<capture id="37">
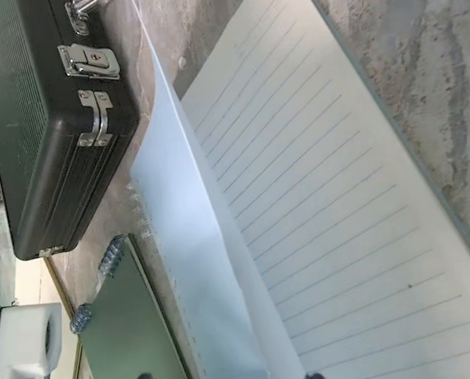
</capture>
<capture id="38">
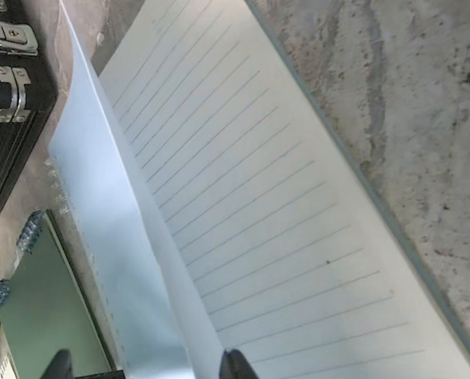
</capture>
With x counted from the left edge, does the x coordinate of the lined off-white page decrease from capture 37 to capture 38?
yes

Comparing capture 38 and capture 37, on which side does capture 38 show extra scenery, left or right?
right

